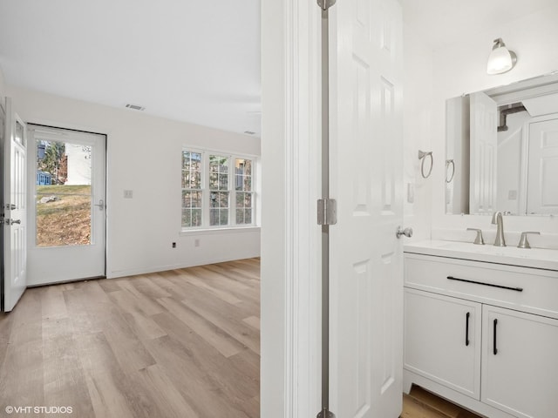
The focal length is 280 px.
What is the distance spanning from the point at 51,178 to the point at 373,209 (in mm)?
4275

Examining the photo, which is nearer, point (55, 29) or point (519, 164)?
point (519, 164)

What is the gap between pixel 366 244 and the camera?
1140mm

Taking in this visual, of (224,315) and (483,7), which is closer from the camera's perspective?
(483,7)

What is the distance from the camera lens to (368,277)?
1.16m

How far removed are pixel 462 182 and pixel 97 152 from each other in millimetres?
4473

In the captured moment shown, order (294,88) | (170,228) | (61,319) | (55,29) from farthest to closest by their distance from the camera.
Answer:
1. (170,228)
2. (61,319)
3. (55,29)
4. (294,88)

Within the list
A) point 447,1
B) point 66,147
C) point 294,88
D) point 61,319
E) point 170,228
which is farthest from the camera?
point 170,228

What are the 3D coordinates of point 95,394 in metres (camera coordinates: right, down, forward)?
(-1.05, 1.06, 1.59)

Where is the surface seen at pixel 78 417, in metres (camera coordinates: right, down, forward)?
(-1.02, 1.06, 1.41)

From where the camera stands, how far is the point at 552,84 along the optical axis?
1.61 meters

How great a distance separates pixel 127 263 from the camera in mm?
4156

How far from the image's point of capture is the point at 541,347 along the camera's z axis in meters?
1.21

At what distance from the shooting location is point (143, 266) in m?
4.30

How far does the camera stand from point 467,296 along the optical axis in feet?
4.64

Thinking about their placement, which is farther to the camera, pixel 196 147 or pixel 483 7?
pixel 196 147

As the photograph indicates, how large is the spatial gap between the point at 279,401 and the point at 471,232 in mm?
1688

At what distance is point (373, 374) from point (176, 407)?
3.48 feet

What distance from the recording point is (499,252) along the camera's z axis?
147 centimetres

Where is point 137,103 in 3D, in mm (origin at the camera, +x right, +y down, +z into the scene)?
(-1967, -1470, 3854)

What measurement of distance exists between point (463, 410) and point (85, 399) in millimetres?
2055

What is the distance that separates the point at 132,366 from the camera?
6.09 ft

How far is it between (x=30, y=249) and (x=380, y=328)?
429 centimetres
